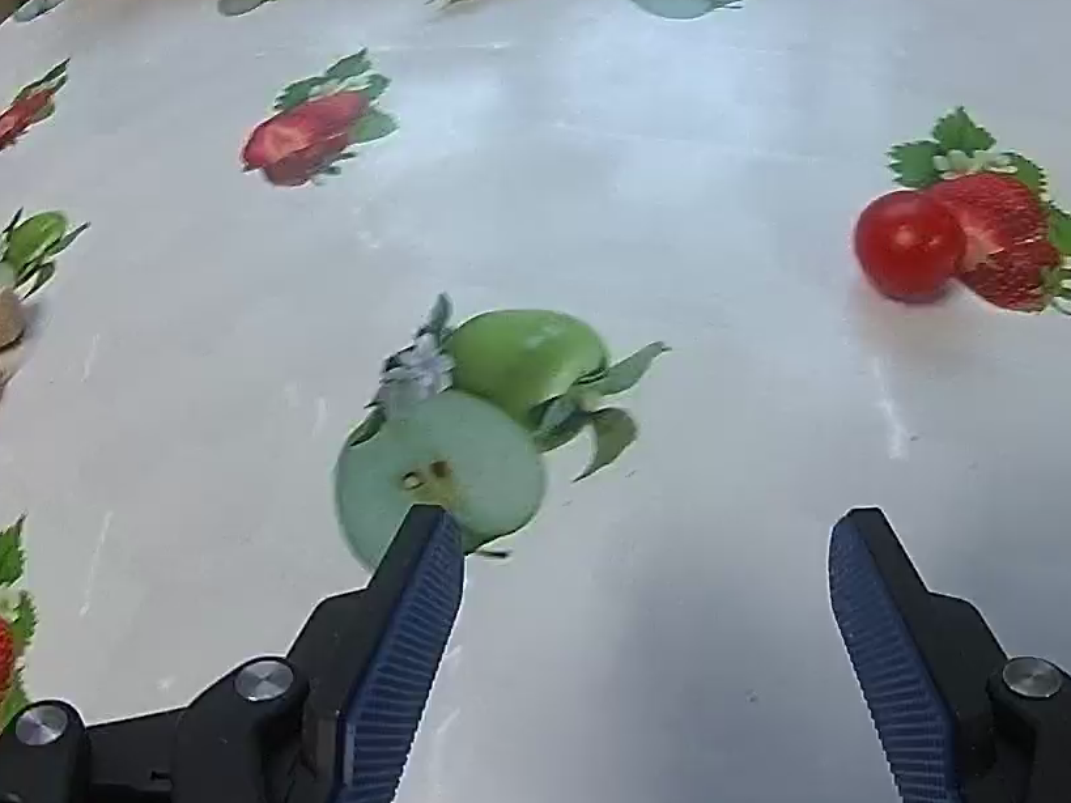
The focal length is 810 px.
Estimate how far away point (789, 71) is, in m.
0.306
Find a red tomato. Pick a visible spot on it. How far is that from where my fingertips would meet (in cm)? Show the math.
Where the fingertips would meet: at (646, 537), depth ≈ 12.9 cm
Red tomato: at (906, 238), depth ≈ 22.0 cm
Ahead = object depth − fingertip depth = 22.0 − 12.9 = 9.1 cm
Right of the fingertips ≈ 7.4 cm
Down from the fingertips ≈ -5.8 cm
Straight-line distance = √(ahead² + right² + down²) = √(9.1² + 7.4² + (-5.8)²) = 13.1 cm
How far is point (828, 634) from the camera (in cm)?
17.4
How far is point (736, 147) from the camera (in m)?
0.281
